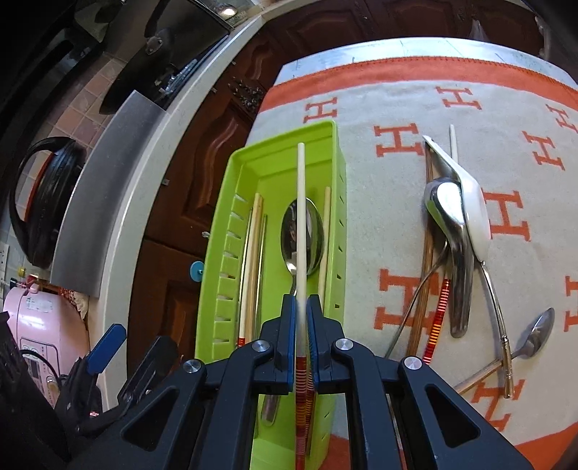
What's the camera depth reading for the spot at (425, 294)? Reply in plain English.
Approximately 13.9 centimeters.

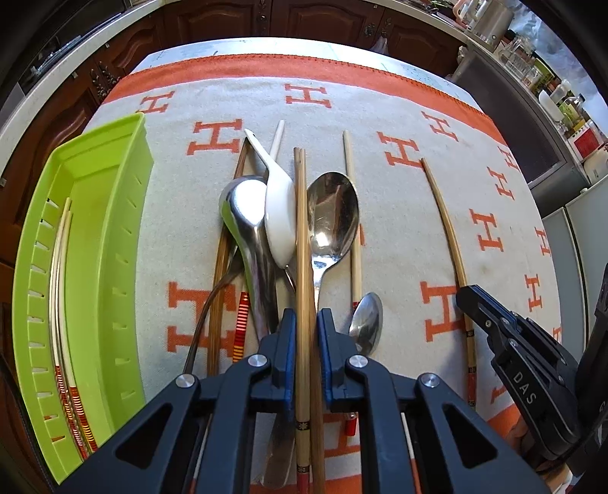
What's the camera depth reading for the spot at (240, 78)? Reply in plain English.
Approximately 20.6 centimeters.

